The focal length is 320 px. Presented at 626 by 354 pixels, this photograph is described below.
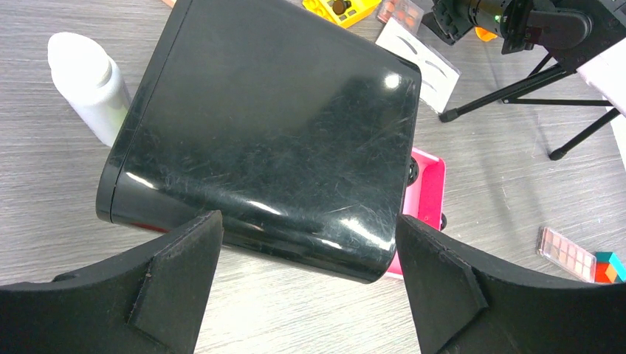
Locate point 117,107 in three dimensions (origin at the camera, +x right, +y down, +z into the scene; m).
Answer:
(-0.158, -0.058, 0.256)

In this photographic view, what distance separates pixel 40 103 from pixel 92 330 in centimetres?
36.4

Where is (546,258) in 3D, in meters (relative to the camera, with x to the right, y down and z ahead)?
(0.399, 0.136, 0.539)

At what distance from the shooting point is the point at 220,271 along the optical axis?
0.350 meters

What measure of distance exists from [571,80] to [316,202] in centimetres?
74.9

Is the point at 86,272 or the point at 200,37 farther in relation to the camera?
the point at 200,37

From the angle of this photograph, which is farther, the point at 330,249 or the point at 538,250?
the point at 538,250

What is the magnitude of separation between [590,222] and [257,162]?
701 mm

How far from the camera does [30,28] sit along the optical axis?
329mm

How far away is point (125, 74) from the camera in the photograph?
35.4 centimetres

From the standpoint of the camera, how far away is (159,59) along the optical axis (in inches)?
7.47

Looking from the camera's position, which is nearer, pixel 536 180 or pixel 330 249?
pixel 330 249

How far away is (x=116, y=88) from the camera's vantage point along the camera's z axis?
239 millimetres

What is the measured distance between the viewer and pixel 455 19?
1.453 ft

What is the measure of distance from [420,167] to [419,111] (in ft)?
0.333

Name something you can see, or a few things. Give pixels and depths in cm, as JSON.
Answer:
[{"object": "white plastic bottle", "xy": [87, 77], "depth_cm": 21.8}]

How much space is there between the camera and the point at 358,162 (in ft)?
0.731

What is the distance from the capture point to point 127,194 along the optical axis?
0.543ft
